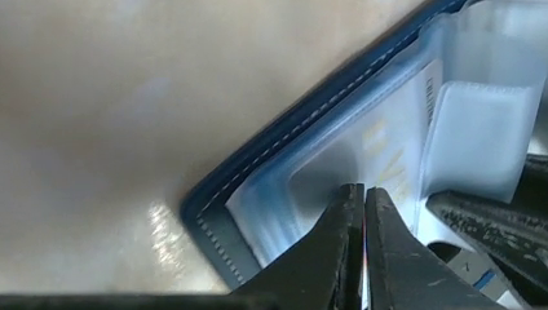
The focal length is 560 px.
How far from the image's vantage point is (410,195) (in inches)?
7.04

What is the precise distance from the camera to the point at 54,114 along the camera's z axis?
94 mm

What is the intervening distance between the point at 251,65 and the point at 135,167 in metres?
0.030

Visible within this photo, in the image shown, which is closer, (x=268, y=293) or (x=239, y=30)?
(x=268, y=293)

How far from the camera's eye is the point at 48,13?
85 millimetres

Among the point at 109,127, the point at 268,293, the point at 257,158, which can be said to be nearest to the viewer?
the point at 268,293

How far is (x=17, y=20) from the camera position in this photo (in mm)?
83

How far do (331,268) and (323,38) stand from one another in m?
0.057

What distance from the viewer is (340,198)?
133 millimetres

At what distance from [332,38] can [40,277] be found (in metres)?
0.076

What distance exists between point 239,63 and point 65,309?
8.2cm

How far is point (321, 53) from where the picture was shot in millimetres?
128

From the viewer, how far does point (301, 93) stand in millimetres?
131

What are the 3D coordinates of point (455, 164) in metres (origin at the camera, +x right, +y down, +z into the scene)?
(0.056, 0.003, 0.166)

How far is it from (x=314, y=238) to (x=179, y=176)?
33 mm

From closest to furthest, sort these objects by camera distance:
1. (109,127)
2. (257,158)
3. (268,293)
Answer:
(268,293) < (109,127) < (257,158)

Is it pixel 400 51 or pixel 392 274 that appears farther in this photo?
pixel 400 51

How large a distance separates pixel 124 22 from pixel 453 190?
11.9 centimetres

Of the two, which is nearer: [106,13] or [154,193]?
[106,13]

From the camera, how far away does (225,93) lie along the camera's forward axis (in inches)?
4.55

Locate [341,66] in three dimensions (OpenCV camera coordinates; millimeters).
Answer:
(17, -22, 135)

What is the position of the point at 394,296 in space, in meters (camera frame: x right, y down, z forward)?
(0.017, 0.019, 0.076)

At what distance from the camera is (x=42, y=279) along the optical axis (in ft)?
0.368
